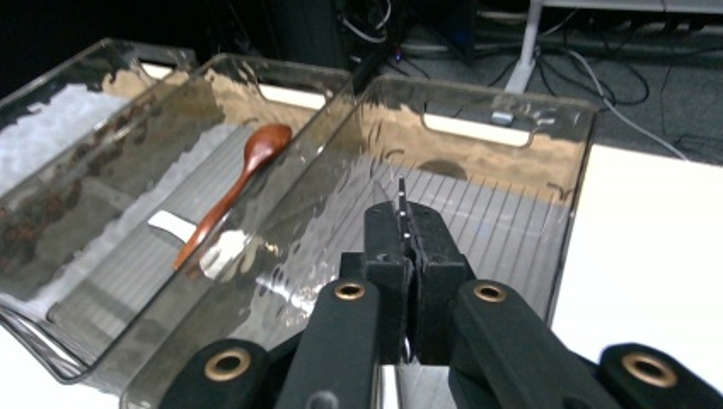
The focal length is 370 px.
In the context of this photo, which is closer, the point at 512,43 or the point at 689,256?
the point at 689,256

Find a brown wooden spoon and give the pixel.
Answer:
(234, 193)

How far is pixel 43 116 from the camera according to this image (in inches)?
15.64

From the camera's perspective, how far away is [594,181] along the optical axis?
0.288m

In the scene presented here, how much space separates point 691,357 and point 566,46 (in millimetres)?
1612

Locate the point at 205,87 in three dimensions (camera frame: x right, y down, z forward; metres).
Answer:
(-0.149, -0.112, 0.353)

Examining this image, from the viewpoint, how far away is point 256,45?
1413 millimetres

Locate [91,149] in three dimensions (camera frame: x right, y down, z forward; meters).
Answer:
(-0.224, -0.046, 0.305)

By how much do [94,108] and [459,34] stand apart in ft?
4.177

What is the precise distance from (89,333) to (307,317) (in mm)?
165

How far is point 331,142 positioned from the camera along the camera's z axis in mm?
252

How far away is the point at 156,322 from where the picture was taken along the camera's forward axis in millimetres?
192

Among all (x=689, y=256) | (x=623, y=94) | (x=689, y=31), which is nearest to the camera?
(x=689, y=256)

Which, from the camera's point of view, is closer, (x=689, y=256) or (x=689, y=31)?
(x=689, y=256)

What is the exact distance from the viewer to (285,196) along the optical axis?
0.221m

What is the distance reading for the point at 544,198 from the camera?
0.276 meters

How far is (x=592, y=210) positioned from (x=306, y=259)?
0.690ft

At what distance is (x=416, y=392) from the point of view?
207 mm
